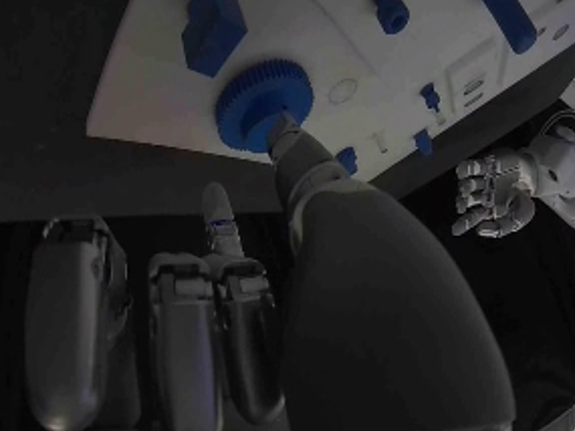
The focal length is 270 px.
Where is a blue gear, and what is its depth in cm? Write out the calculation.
Location: (251, 101)
Opposite edges: (223, 137), (302, 71)
Size in the image = √((302 − 223)² + (137 − 71)²) = 103 px
True size ≈ 5.3 cm
Depth = focal length × true size / size in the image = 270 × 5.3 / 103 = 13.9 cm
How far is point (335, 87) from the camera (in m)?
0.176
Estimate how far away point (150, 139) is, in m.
0.147
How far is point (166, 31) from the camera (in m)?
0.094
